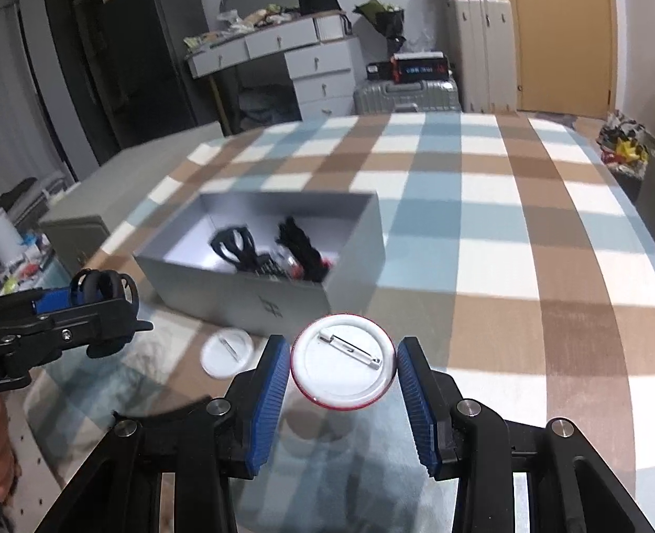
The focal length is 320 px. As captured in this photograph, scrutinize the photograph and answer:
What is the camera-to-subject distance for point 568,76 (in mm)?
1379

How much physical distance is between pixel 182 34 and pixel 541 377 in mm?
2295

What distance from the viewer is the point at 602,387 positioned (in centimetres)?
13.3

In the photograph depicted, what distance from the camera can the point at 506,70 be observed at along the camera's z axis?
115.9cm

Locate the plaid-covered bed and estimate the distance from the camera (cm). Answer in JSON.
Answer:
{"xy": [520, 234], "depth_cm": 24.9}

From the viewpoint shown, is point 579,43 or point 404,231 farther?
point 579,43

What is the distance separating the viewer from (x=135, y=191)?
0.468 metres

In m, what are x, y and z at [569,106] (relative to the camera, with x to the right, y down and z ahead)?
(1.604, -1.072, 1.512)

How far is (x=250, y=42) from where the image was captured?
1.384 m

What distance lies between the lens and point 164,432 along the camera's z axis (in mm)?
70

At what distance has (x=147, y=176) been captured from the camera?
48.7 centimetres

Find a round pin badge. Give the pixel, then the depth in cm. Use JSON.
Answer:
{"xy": [343, 363], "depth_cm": 12.3}

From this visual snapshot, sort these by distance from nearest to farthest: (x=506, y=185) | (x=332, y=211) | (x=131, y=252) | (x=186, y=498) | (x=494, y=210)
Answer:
(x=186, y=498)
(x=332, y=211)
(x=494, y=210)
(x=506, y=185)
(x=131, y=252)

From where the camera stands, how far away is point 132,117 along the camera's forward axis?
184.6 cm

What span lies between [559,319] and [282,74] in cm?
218.9

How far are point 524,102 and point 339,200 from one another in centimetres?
214.6

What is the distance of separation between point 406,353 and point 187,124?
7.048ft

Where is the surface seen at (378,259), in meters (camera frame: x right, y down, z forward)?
(0.038, -0.005, 0.241)

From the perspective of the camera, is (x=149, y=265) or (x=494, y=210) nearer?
(x=149, y=265)
